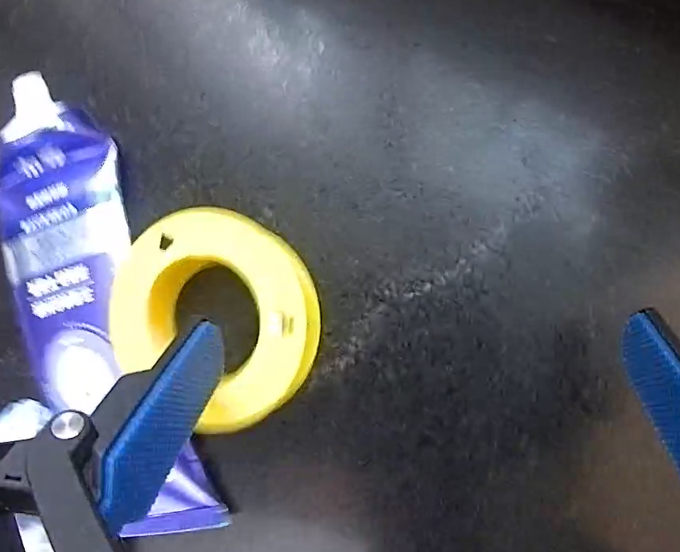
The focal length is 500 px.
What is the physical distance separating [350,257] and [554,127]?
7.5cm

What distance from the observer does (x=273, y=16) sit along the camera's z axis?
152mm

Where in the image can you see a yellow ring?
[218, 320]

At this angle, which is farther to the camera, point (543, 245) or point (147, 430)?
point (543, 245)

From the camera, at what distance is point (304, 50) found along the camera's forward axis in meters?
0.149

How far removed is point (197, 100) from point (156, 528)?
0.467 feet

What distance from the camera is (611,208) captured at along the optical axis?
0.136 metres

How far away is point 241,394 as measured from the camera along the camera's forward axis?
128mm

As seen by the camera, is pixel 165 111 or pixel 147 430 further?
pixel 165 111

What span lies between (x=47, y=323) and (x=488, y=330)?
144mm

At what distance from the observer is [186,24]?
15.5 cm

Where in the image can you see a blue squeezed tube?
(57, 267)

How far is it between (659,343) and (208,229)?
115mm

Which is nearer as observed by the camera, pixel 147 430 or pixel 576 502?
pixel 147 430

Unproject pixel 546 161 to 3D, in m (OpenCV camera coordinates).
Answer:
(0.063, -0.034, 0.139)

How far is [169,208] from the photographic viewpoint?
150mm

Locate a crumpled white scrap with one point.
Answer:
(13, 416)

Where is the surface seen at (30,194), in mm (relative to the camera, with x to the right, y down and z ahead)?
(-110, -22, 148)

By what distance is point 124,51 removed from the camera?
0.516ft

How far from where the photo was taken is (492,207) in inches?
5.52
